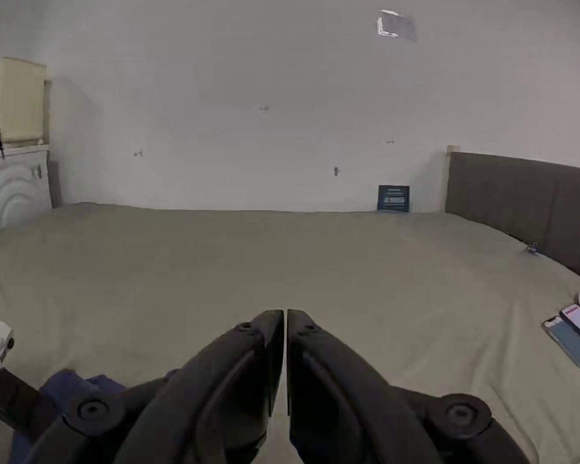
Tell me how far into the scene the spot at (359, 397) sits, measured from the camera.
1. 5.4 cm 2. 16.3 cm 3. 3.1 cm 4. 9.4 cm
1
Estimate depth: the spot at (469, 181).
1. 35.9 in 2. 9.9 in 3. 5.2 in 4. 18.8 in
1
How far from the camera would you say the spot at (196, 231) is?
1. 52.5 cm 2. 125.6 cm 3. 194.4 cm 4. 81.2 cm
4
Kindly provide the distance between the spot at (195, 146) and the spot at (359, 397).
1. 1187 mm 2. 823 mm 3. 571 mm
1
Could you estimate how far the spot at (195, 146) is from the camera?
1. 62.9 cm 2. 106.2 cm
2
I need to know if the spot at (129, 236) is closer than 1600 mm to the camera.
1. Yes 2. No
1
